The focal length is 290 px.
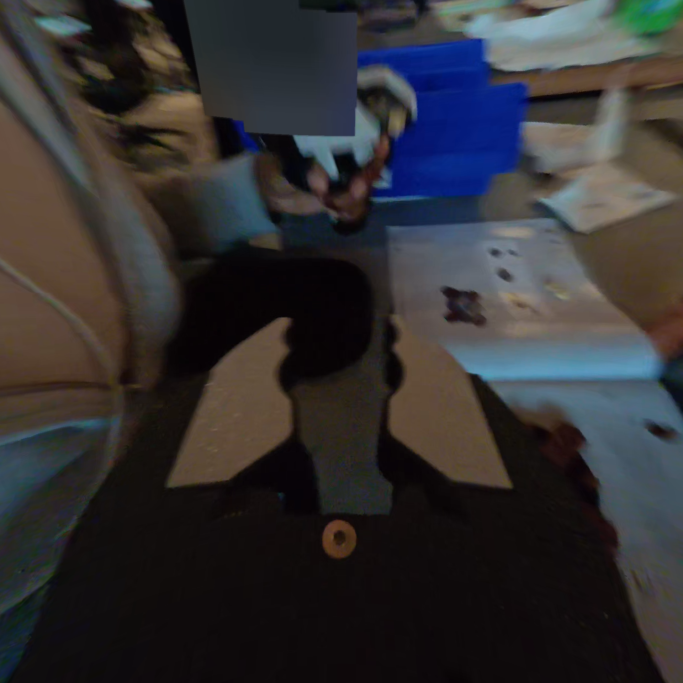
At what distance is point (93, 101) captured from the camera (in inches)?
83.33

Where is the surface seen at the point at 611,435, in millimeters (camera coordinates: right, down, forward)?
(173, 60, 184)

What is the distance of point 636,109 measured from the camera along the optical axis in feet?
1.41

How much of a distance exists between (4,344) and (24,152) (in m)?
0.10

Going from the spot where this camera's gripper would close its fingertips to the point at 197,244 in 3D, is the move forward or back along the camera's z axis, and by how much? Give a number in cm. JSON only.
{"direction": "forward", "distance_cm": 17.1}

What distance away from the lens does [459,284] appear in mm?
269

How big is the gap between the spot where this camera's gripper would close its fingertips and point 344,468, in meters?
0.10

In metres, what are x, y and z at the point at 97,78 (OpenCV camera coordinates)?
(-1.769, -1.909, 2.076)

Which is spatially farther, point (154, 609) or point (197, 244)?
point (197, 244)

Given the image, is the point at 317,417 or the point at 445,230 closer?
the point at 317,417

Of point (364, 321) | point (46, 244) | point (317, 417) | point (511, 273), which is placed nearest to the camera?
point (46, 244)

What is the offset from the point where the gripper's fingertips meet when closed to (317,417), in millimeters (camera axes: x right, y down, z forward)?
(-17, 66, 67)

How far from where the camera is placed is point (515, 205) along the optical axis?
1.078 feet

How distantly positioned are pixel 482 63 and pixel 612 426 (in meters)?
0.45

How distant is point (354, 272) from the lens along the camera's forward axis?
0.903ft

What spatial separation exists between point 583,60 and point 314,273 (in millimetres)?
570

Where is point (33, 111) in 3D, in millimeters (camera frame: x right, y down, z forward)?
(-149, -112, 139)

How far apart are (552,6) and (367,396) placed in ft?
3.53

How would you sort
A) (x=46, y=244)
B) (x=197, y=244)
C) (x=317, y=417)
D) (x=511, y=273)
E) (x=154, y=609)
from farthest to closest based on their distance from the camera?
(x=197, y=244), (x=511, y=273), (x=317, y=417), (x=46, y=244), (x=154, y=609)

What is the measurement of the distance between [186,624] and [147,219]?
22.8 centimetres

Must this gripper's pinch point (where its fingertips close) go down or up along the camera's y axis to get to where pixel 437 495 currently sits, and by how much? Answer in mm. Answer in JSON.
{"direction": "down", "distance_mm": 44}

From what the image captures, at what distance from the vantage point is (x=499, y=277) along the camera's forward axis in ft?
0.88

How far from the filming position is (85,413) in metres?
0.15

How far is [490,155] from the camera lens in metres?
0.29

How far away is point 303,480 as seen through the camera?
18.7 centimetres

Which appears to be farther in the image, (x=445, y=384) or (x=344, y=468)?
(x=344, y=468)

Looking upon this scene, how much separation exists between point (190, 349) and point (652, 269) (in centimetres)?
41.4
